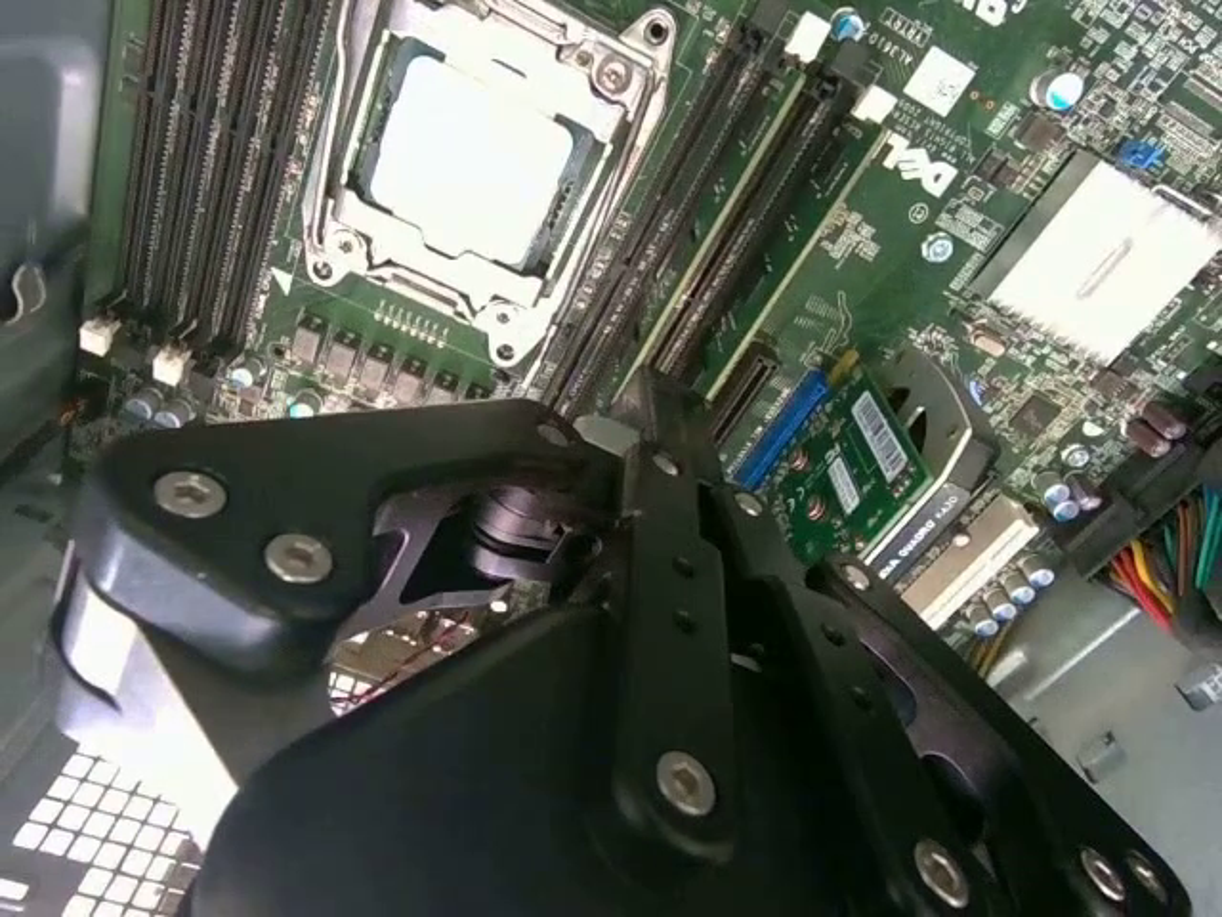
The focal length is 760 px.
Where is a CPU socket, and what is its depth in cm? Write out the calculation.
Pixel: (468, 155)
Edges: (322, 131), (620, 197)
Size in pixels = √((620 - 322)² + (197 - 131)²) = 305 px
Real size ≈ 7.7 cm
Depth = focal length · real size / size in pixels = 760 · 7.7 / 305 = 19.2 cm
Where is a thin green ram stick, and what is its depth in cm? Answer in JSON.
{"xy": [781, 251], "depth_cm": 18.6}
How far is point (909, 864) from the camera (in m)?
0.065
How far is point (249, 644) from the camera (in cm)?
6.9
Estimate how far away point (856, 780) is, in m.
0.074
